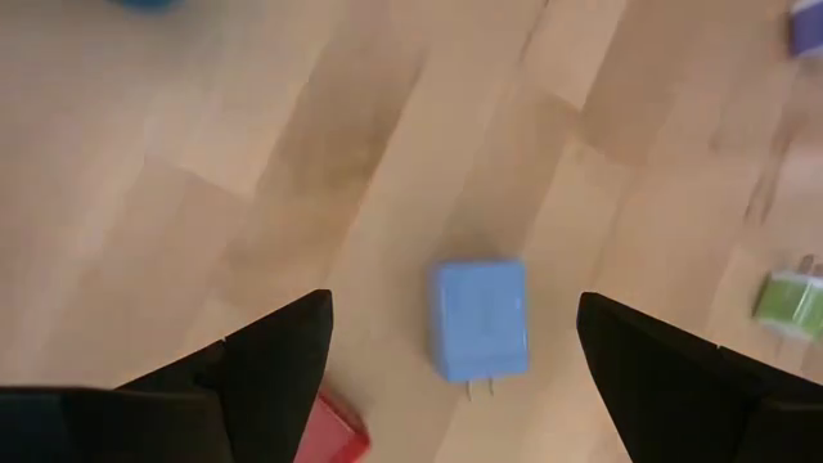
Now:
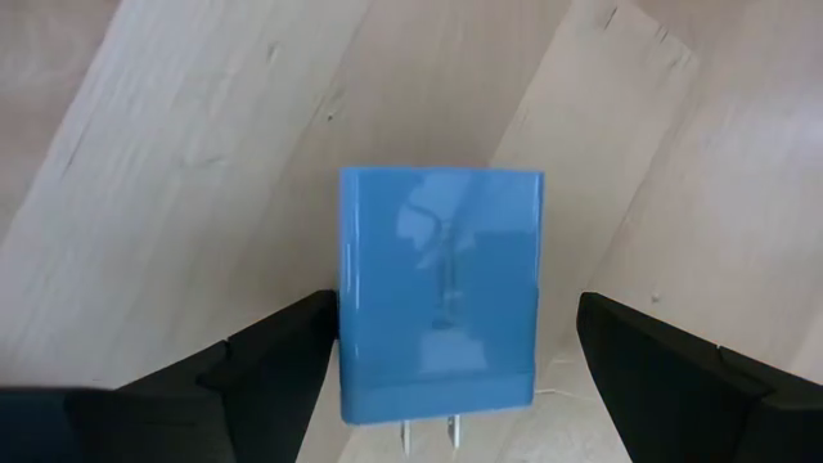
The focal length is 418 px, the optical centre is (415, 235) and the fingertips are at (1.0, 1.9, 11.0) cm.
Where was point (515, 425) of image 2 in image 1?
[522, 385]
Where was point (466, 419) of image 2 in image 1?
[497, 382]
